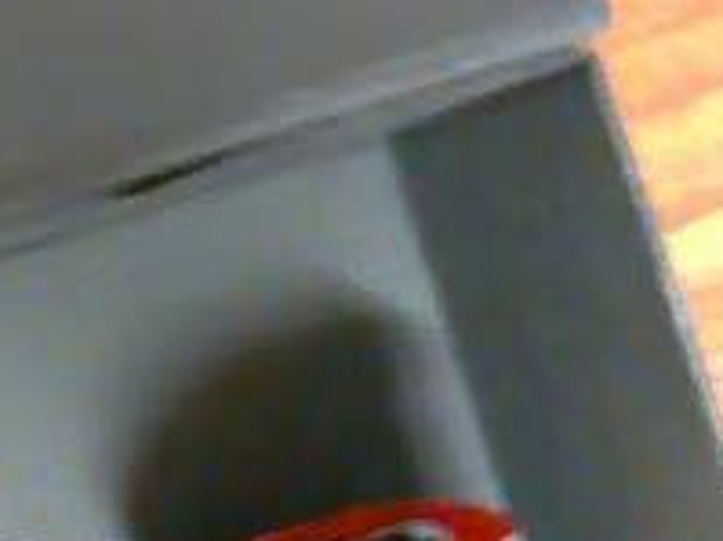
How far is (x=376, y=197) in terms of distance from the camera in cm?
26.3

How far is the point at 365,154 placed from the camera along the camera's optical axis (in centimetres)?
26.2

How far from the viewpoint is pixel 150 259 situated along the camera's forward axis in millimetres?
242

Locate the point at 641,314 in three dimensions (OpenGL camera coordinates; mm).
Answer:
(42, -6, -205)

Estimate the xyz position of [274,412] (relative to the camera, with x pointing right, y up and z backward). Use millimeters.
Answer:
(-19, -29, -251)

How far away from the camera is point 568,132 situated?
0.680 feet

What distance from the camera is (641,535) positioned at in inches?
8.82

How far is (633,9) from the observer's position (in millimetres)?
290

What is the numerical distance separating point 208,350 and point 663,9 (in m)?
0.134

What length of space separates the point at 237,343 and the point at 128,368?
0.024 m

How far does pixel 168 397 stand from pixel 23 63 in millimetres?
98

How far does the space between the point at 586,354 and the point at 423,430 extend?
53 mm

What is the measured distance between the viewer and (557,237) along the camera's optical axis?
21.9 centimetres

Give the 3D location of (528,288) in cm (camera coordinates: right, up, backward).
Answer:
(2.9, -0.3, -23.2)

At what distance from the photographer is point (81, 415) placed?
0.235m

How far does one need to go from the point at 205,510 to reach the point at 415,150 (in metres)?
0.086

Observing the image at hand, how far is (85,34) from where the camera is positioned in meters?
0.167
